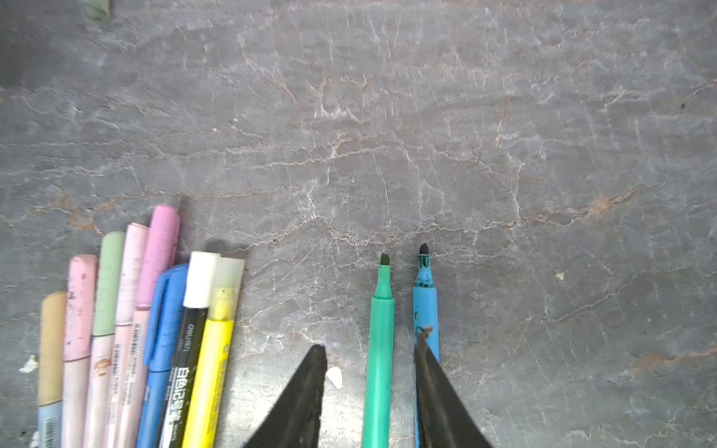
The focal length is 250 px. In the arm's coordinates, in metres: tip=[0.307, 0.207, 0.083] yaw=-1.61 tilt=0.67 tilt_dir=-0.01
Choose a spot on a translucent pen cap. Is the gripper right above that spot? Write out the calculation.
Translucent pen cap: pixel (230, 266)
Spot straight below the gripper: (366, 324)
Error right in the image ≈ -0.085 m
Error up in the image ≈ 0.034 m
Image right, in the arm's axes = (cos(yaw), sin(yaw)) = (cos(-1.61), sin(-1.61)) = (-0.039, -0.999)
Image up, in the arm's axes = (-sin(yaw), cos(yaw)) = (0.999, -0.039)
Move = error right × image right + error up × image up = -0.085 × (-0.039, -0.999) + 0.034 × (0.999, -0.039) = (0.037, 0.084) m
Goal = tip + move = (0.307, 0.207) + (0.037, 0.084) = (0.344, 0.291) m
Distance to move = √(0.037² + 0.084²) = 0.092 m
Lined up (within 0.02 m)? 0.092 ≥ 0.02, so no
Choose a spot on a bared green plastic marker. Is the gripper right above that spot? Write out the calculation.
Bared green plastic marker: pixel (376, 405)
Spot straight below the gripper: (366, 324)
Error right in the image ≈ 0.006 m
Error up in the image ≈ -0.040 m
Image right, in the arm's axes = (cos(yaw), sin(yaw)) = (cos(-1.61), sin(-1.61)) = (-0.039, -0.999)
Image up, in the arm's axes = (-sin(yaw), cos(yaw)) = (0.999, -0.039)
Move = error right × image right + error up × image up = 0.006 × (-0.039, -0.999) + (-0.040) × (0.999, -0.039) = (-0.040, -0.004) m
Goal = tip + move = (0.307, 0.207) + (-0.040, -0.004) = (0.267, 0.203) m
Distance to move = √((-0.040)² + (-0.004)²) = 0.040 m
Lined up (within 0.02 m)? 0.040 ≥ 0.02, so no
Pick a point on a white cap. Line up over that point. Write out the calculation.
White cap: pixel (202, 260)
Spot straight below the gripper: (366, 324)
Error right in the image ≈ -0.102 m
Error up in the image ≈ 0.037 m
Image right, in the arm's axes = (cos(yaw), sin(yaw)) = (cos(-1.61), sin(-1.61)) = (-0.039, -0.999)
Image up, in the arm's axes = (-sin(yaw), cos(yaw)) = (0.999, -0.039)
Move = error right × image right + error up × image up = -0.102 × (-0.039, -0.999) + 0.037 × (0.999, -0.039) = (0.041, 0.100) m
Goal = tip + move = (0.307, 0.207) + (0.041, 0.100) = (0.348, 0.307) m
Distance to move = √(0.041² + 0.100²) = 0.108 m
Lined up before the move (within 0.02 m)? 0.108 ≥ 0.02, so no
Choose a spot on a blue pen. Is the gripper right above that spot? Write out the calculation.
Blue pen: pixel (165, 314)
Spot straight below the gripper: (366, 324)
Error right in the image ≈ -0.121 m
Error up in the image ≈ 0.006 m
Image right, in the arm's axes = (cos(yaw), sin(yaw)) = (cos(-1.61), sin(-1.61)) = (-0.039, -0.999)
Image up, in the arm's axes = (-sin(yaw), cos(yaw)) = (0.999, -0.039)
Move = error right × image right + error up × image up = -0.121 × (-0.039, -0.999) + 0.006 × (0.999, -0.039) = (0.011, 0.121) m
Goal = tip + move = (0.307, 0.207) + (0.011, 0.121) = (0.318, 0.328) m
Distance to move = √(0.011² + 0.121²) = 0.121 m
Lined up (within 0.02 m)? 0.121 ≥ 0.02, so no
